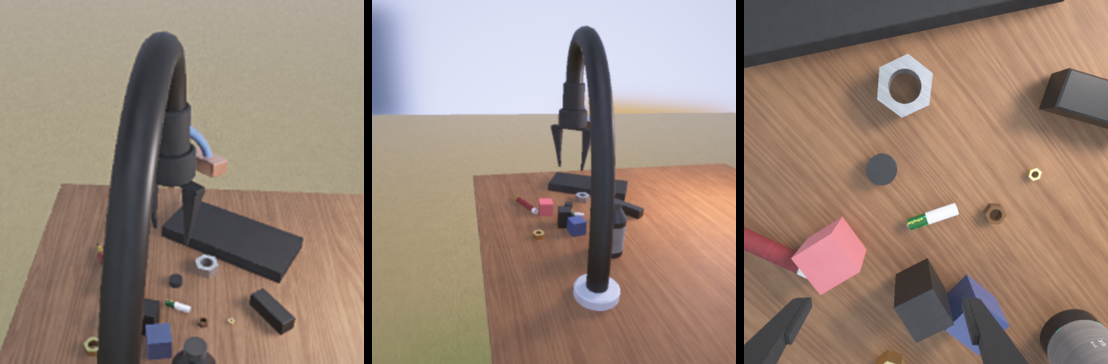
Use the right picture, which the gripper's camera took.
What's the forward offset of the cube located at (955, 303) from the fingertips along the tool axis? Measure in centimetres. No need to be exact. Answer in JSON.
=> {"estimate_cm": 12}
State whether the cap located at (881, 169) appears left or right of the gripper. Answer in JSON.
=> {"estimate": "left"}
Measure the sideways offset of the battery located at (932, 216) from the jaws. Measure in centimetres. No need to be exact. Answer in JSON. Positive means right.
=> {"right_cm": 3}
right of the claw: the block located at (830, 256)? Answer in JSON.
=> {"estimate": false}
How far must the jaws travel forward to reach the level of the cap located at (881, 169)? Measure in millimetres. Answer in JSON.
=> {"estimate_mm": 122}
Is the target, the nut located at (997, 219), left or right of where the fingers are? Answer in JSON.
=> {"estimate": "right"}
